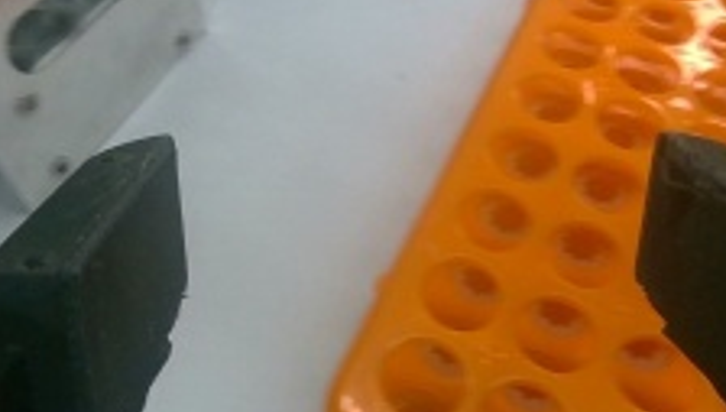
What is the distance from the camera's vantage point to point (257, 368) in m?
0.204

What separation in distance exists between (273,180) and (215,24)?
0.085 meters

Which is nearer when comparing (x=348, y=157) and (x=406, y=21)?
(x=348, y=157)

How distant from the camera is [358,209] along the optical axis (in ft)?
0.772

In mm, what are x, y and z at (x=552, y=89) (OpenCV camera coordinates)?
(54, -33, 200)

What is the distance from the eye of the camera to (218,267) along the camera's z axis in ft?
0.731

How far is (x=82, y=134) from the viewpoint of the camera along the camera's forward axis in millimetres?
239

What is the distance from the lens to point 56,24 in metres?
0.216

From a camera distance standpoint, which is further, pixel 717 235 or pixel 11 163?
pixel 11 163

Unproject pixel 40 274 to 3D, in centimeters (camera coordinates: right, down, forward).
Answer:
(-3.1, 0.7, 6.8)

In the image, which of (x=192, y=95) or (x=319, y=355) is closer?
(x=319, y=355)

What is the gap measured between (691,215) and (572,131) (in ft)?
0.347

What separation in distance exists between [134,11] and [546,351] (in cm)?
17.6

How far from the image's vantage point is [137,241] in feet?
0.281

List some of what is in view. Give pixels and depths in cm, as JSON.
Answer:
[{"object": "orange rack", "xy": [585, 212], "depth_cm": 17.4}]

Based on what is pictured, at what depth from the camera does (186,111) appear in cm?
26.0

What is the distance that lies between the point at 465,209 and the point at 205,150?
0.365ft

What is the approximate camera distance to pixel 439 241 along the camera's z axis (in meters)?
0.170
